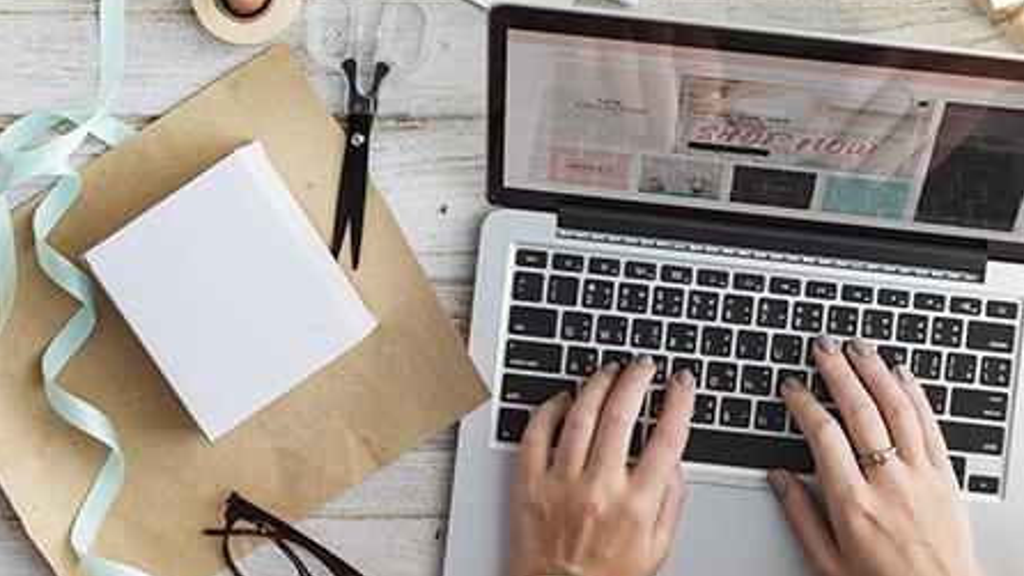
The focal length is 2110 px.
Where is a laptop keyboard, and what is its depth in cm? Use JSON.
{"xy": [754, 347], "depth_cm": 113.2}
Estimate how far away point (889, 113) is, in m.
1.055
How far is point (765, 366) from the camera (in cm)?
113.4
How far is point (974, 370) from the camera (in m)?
1.138
